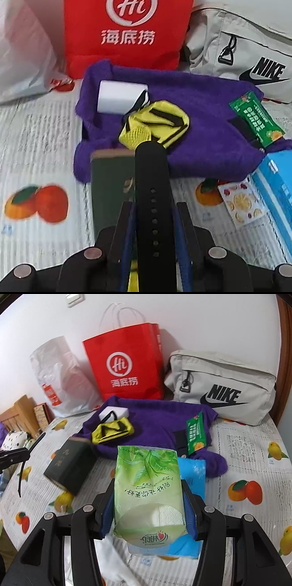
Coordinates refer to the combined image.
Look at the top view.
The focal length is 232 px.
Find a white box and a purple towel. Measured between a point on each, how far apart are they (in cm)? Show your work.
White box: at (119, 96), depth ≈ 34.9 cm
Purple towel: at (194, 130), depth ≈ 37.7 cm
Gap across the image ≈ 13.1 cm
Depth gap = 37.7 - 34.9 = 2.8 cm
Distance = √(gap across the image² + depth gap²) = √(13.1² + 2.8²) = 13.4 cm
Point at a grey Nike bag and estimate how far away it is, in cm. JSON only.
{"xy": [251, 58], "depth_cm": 42.6}
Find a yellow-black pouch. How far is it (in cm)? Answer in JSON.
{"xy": [157, 122], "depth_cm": 33.0}
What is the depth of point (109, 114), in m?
0.362
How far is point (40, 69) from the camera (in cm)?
33.9
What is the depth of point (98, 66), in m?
0.379
